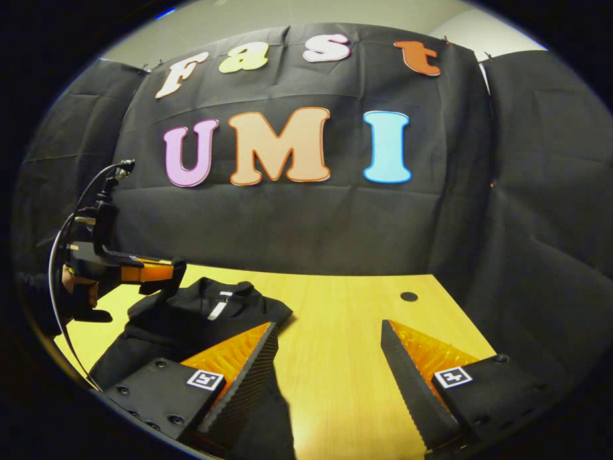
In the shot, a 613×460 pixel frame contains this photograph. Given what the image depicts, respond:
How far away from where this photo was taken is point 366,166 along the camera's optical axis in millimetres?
682

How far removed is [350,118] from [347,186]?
276mm

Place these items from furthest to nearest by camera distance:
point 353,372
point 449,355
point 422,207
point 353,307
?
point 422,207 → point 353,307 → point 353,372 → point 449,355

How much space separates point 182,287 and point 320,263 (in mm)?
508

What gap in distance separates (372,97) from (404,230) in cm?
55.4

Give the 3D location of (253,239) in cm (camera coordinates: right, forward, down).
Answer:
(-19.7, 79.6, 3.8)

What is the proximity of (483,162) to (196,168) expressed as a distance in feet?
3.659

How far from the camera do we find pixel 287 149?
704 mm

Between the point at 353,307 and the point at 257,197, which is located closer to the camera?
the point at 353,307

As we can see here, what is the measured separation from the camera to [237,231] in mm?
798

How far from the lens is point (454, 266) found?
72.5 cm

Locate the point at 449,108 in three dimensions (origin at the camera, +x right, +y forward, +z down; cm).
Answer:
(51.2, 57.2, -54.1)

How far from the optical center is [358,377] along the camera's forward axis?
0.300 metres

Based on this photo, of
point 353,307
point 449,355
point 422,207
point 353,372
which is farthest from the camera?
point 422,207

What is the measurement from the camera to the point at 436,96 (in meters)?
0.574

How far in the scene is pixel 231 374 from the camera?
7.6cm

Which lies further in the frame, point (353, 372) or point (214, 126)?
point (214, 126)

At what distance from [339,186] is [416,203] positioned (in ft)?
0.901

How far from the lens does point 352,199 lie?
71.3 cm

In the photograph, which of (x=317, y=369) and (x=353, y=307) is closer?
(x=317, y=369)

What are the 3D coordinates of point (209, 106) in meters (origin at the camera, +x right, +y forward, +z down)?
(-0.397, 0.695, -0.572)

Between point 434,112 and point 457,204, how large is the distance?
401 mm

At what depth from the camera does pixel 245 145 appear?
2.353 ft
